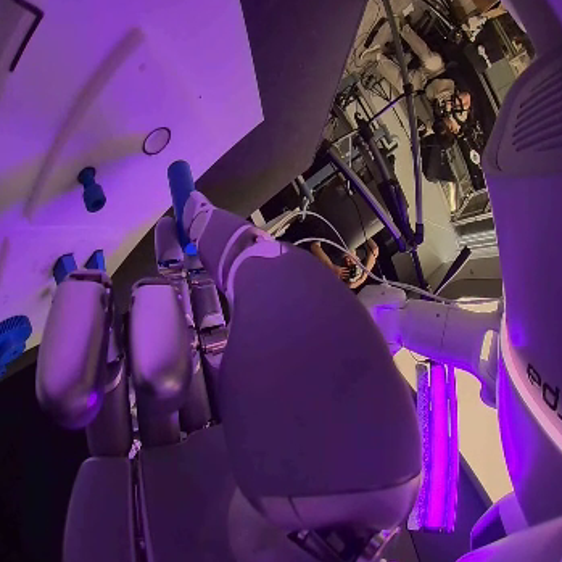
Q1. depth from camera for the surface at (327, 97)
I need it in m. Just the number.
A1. 0.273

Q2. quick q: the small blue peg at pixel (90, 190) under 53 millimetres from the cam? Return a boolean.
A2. false

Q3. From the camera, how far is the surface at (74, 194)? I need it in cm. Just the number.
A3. 9.2

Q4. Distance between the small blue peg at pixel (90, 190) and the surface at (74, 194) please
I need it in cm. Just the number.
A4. 2.3

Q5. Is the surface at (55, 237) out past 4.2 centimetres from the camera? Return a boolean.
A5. true

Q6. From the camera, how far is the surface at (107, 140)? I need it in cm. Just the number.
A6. 8.7

